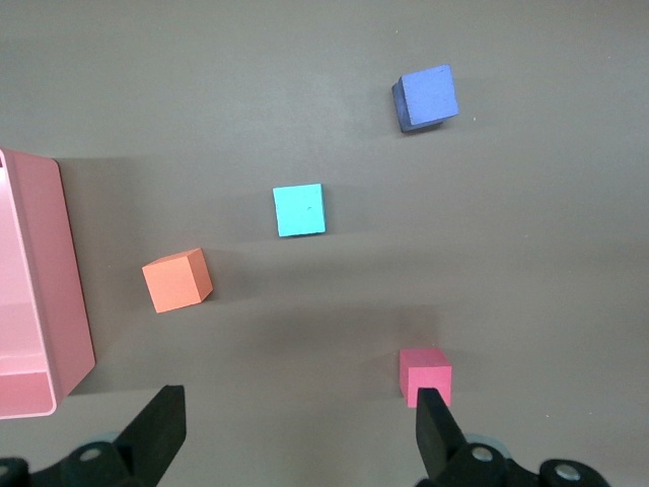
(1) Taking max over x of the image's centre point and the free block at (424, 93), which would be picked, the object or the centre?
Solution: the object
(2) Which direction should a lid resting on the free block at (424, 93) be shifted in the image to cover the orange block at (178, 281) instead, right or left?
Solution: left
(3) When laying out callouts, which side of the orange block at (178, 281), right or left, is nearer the gripper?
Solution: right
